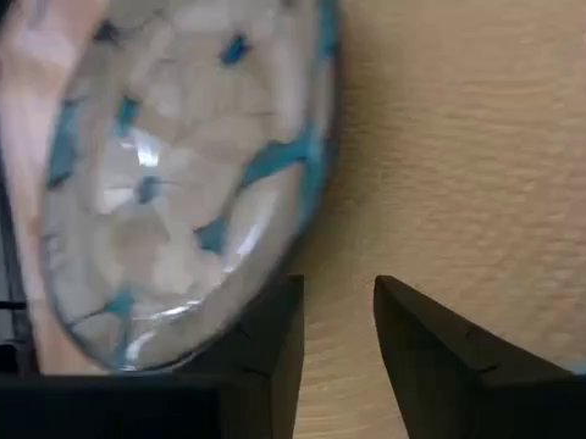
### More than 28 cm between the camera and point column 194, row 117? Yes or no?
No

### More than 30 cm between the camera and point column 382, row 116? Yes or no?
No

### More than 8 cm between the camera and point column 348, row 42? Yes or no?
Yes

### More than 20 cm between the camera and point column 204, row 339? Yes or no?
No

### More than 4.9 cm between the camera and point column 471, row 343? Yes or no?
Yes

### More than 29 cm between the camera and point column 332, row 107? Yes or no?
No

